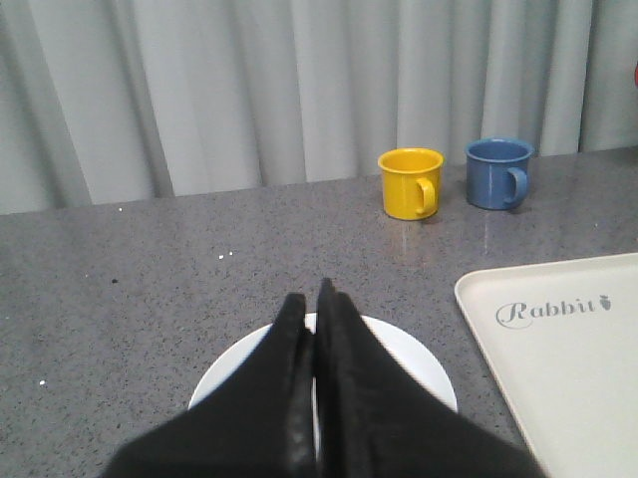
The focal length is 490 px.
### Find the depth of the spot at (48, 149). Use inches. Reply in plain English.
In camera coordinates, the spot at (48, 149) has a depth of 28.4 in.

### Is the distance from the camera to the spot at (479, 278) smaller than the distance from the camera to the spot at (547, 95)?
yes

### What's farther from the viewpoint: the spot at (568, 74) or the spot at (307, 430)? Reply in plain English.
Of the spot at (568, 74) and the spot at (307, 430), the one with the larger depth is the spot at (568, 74).

### Give me the range from the camera to the spot at (57, 296). Use inches. Reply in plain English.
The spot at (57, 296) sits 21.0 in from the camera.

